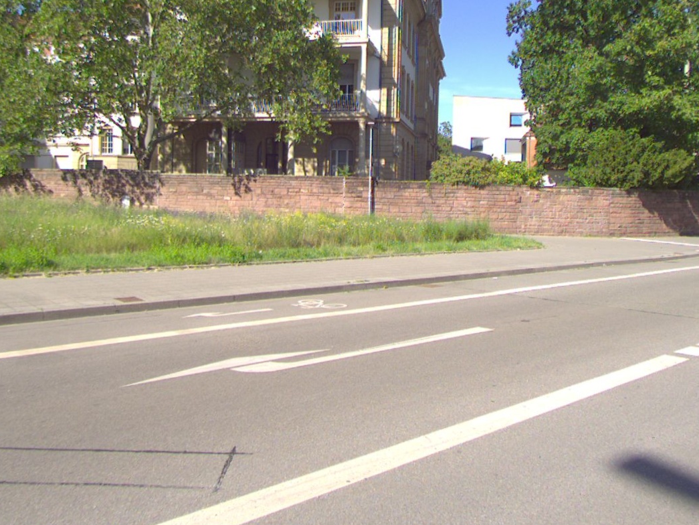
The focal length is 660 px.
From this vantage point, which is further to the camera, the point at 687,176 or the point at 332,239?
the point at 687,176

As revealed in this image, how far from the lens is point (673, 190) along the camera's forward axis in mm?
34557

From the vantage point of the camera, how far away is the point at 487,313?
391 inches

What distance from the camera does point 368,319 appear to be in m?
9.12

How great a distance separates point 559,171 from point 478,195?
40.8 metres

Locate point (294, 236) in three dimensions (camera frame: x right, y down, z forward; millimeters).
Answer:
(-1466, -662, 17437)

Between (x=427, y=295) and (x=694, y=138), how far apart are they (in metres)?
26.3

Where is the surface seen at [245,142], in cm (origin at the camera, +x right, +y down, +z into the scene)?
(-699, -768, 4343)

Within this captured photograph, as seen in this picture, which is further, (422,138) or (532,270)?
(422,138)

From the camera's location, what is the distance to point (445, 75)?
77384 millimetres

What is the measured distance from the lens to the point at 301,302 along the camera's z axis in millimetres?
10560

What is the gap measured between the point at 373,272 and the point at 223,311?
4835mm

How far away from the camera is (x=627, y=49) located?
1280 inches

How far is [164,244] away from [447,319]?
786 cm

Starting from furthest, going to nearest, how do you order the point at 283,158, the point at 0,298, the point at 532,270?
1. the point at 283,158
2. the point at 532,270
3. the point at 0,298

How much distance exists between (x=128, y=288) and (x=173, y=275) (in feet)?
5.18

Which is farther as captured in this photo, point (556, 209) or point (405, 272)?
point (556, 209)

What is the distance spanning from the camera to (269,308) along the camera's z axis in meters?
9.73

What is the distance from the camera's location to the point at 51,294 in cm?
939

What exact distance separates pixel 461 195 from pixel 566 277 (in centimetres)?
1552

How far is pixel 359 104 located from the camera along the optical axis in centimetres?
4221

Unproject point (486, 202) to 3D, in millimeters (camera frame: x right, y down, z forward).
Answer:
(6200, -2651, 30568)

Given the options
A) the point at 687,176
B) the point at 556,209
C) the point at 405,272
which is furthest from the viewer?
the point at 687,176
